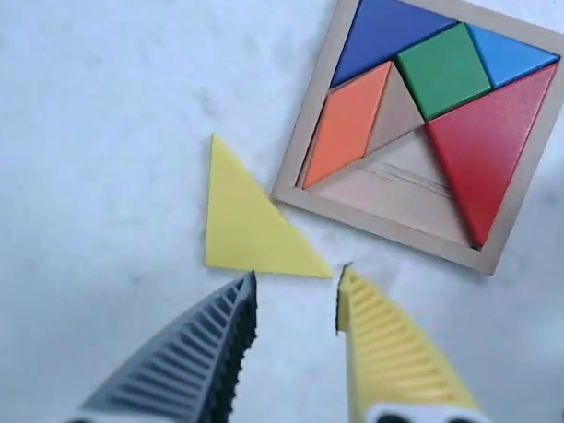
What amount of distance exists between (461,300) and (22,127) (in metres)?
0.25

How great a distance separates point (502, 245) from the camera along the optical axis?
21.4cm

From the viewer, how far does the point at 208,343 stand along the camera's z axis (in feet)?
0.31

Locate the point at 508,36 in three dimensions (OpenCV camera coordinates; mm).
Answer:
(111, -86, 205)

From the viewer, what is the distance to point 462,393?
8.3 centimetres

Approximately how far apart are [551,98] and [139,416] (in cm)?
22.6

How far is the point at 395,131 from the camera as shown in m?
0.21

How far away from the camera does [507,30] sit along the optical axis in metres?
0.20

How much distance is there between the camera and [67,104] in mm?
225

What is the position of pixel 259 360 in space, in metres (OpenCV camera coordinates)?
(-0.012, 0.082, 0.228)

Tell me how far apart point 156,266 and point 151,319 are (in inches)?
1.17

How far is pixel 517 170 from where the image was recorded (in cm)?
21.0

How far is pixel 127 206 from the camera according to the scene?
22.7 cm

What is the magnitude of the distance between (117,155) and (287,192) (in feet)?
0.31

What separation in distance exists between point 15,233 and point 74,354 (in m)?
0.07

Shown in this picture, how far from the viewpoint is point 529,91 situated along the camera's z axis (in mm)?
207

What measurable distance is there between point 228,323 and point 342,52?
16.0cm

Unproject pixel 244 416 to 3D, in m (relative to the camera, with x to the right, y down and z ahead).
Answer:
(-0.021, 0.113, 0.231)
